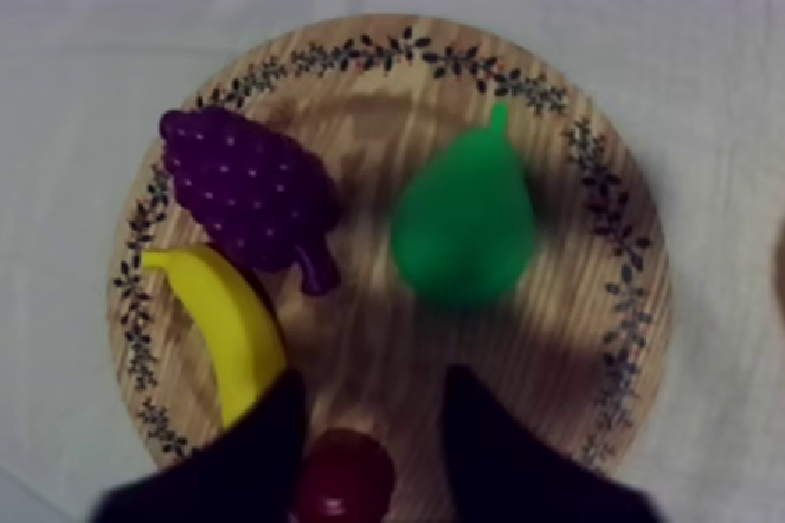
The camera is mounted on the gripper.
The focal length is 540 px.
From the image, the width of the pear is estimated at 0.059m.
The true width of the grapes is 0.063m.
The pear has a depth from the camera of 0.208m.
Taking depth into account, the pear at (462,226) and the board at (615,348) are 0.098m apart.
